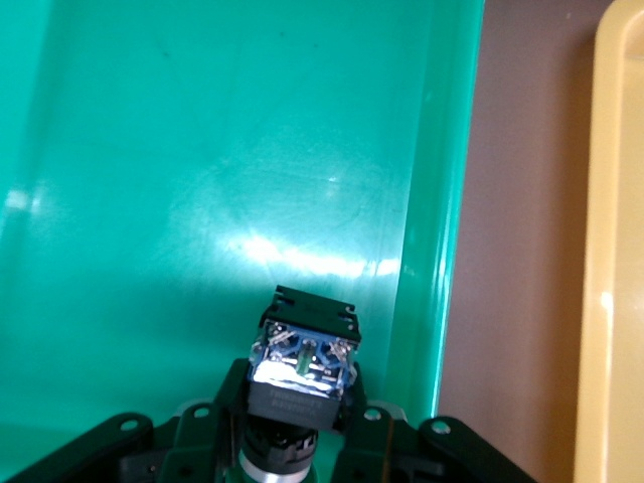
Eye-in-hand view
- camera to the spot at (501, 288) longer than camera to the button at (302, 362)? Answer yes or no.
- yes
